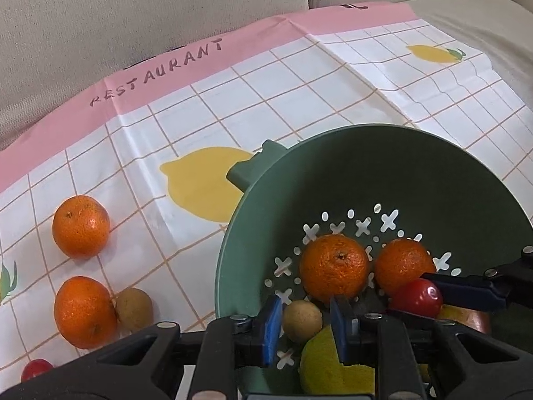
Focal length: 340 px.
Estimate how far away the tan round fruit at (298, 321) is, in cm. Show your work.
Physical size ≈ 2.7 cm
Edges: (284, 333), (318, 307)
Size in the image = √((318 - 284)² + (333 - 307)²) = 43 px
Depth = focal length · physical size / size in the image = 340 · 2.7 / 43 = 21.3 cm
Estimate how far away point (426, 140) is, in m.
0.20
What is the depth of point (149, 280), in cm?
21.3
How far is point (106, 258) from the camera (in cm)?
21.6
